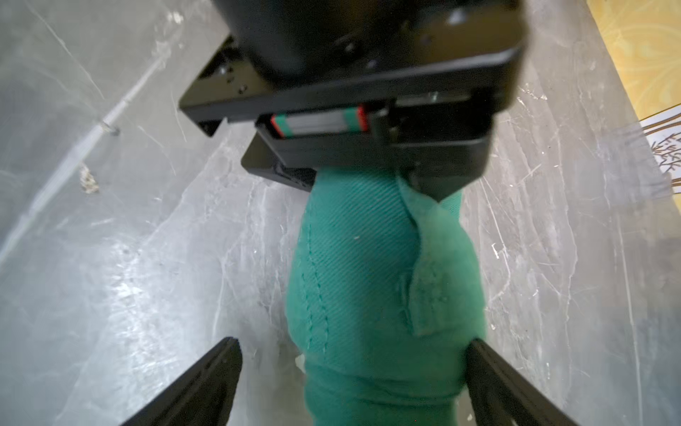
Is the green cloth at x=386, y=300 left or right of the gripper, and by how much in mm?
right 15
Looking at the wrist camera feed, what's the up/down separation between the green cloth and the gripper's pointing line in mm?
up 24
